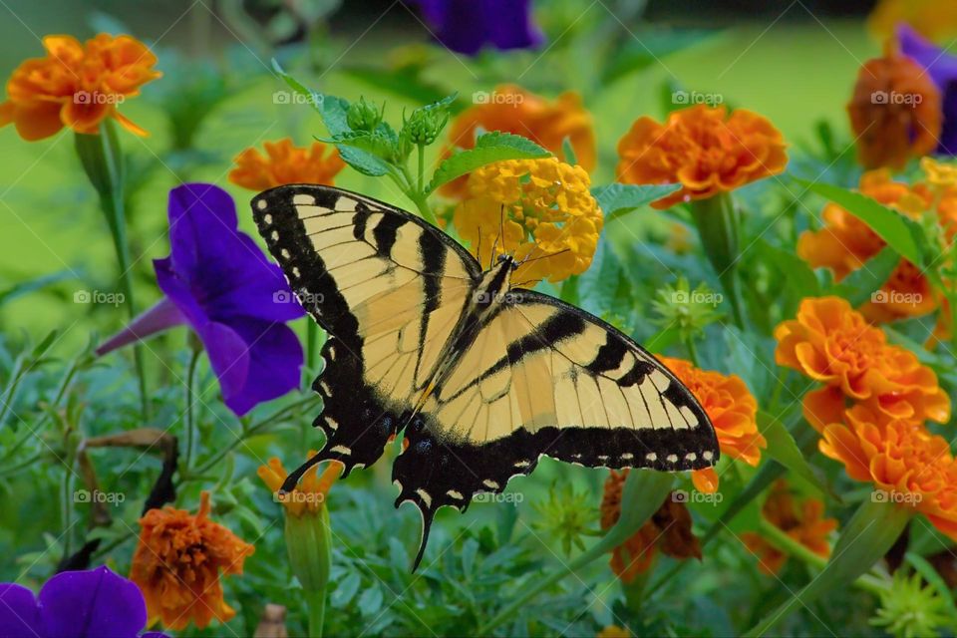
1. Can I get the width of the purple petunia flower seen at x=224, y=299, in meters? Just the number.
0.048
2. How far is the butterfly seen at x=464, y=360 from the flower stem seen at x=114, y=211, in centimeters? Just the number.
9.0
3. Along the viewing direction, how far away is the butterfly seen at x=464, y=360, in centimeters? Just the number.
33.5
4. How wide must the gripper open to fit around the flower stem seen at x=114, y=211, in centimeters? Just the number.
0.3
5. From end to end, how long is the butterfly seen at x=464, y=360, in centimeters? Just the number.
9.8
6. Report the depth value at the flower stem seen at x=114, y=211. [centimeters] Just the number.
37.1
